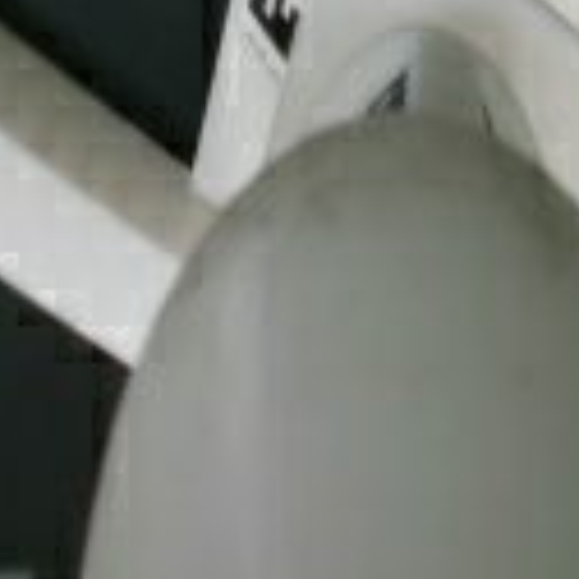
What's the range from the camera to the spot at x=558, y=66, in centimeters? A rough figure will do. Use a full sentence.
The distance from the camera to the spot at x=558, y=66 is 12 centimeters.
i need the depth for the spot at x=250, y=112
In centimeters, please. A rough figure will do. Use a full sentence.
Seen from the camera, the spot at x=250, y=112 lies at a depth of 19 centimeters.
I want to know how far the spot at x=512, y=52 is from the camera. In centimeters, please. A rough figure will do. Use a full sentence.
The spot at x=512, y=52 is at a depth of 12 centimeters.
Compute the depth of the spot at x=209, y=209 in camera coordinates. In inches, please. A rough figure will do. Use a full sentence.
The range from the camera to the spot at x=209, y=209 is 8 inches.
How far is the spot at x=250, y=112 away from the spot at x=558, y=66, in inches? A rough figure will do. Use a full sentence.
The actual distance between the spot at x=250, y=112 and the spot at x=558, y=66 is close to 3 inches.
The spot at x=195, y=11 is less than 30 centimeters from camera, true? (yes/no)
yes
